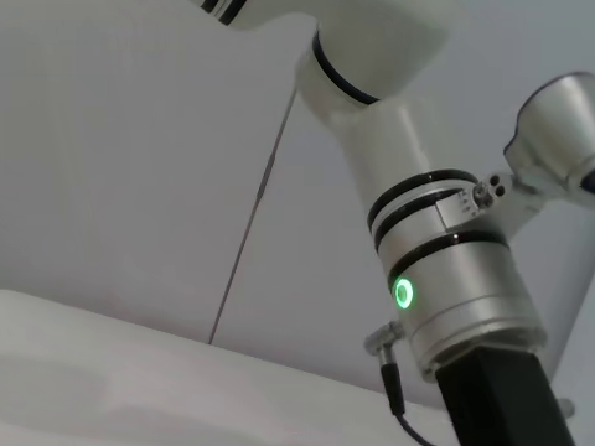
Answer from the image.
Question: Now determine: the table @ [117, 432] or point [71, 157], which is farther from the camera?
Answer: Point [71, 157].

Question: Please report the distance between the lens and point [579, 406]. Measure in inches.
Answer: About 29.5 in.

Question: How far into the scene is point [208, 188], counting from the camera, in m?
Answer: About 0.728 m.

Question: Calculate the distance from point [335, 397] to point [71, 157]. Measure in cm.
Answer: About 33.9 cm.

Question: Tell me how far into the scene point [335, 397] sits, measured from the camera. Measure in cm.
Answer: About 72.4 cm.

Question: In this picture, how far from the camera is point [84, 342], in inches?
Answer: About 24.8 in.

